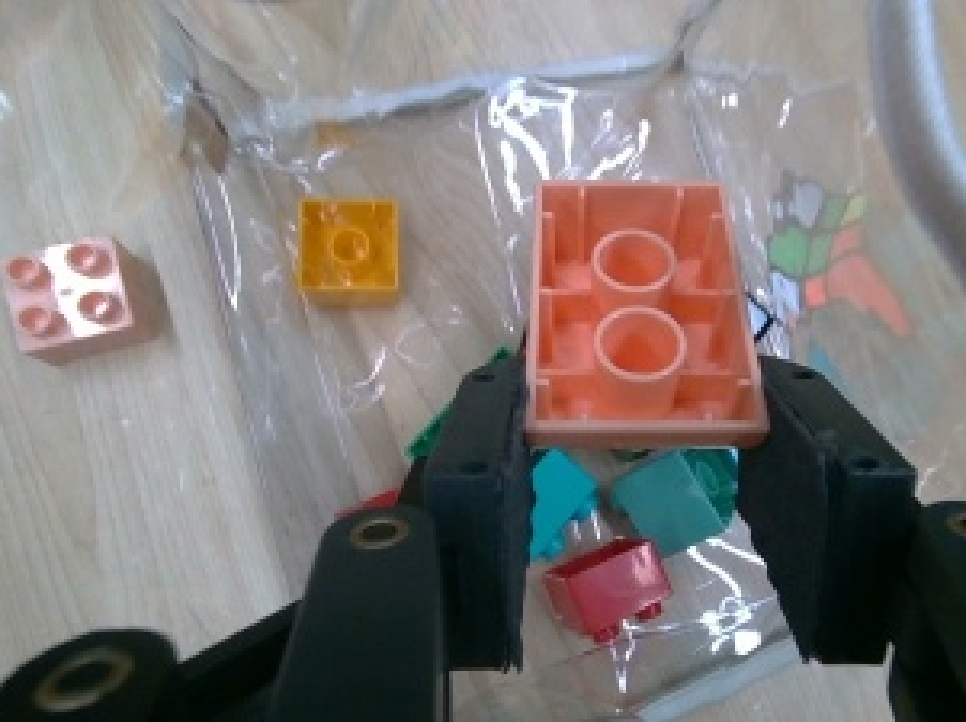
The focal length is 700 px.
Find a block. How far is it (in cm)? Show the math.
Position in the image: (78, 283)
Endpoints: (66, 245), (96, 354)
Span in pixels = √((96 − 66)² + (354 − 245)²) = 113 px
True span ≈ 3.5 cm
Distance = focal length × true span / span in pixels = 700 × 3.5 / 113 = 21.7 cm
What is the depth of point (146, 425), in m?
0.23
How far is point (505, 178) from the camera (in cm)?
27.2
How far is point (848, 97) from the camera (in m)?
0.32
